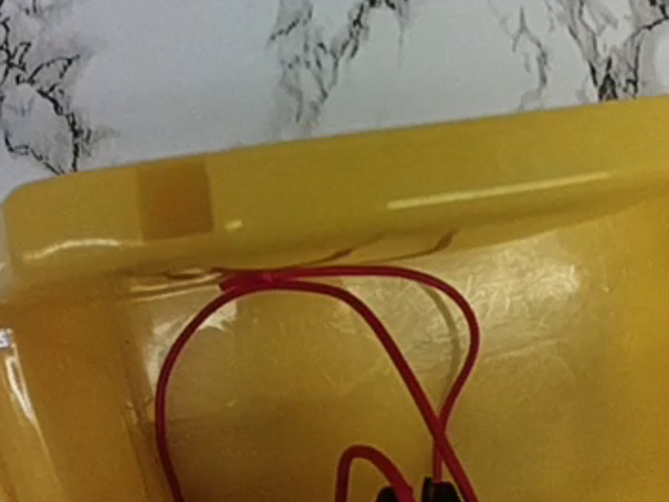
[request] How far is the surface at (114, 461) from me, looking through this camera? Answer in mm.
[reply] It's 118 mm away.
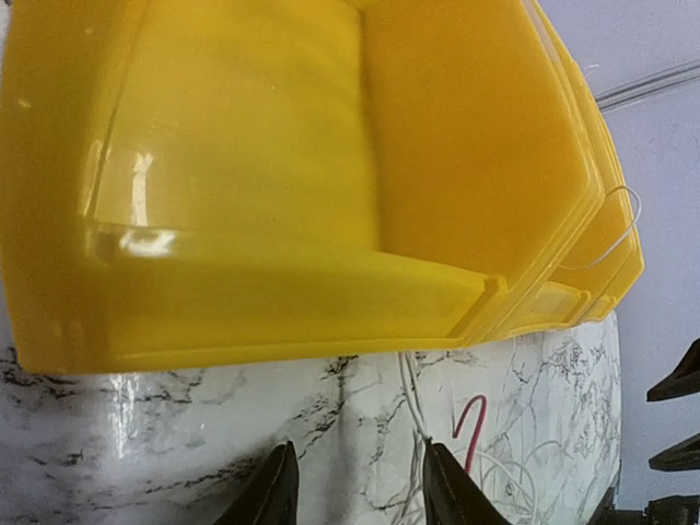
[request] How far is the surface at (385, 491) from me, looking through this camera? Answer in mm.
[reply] It's 118 mm away.
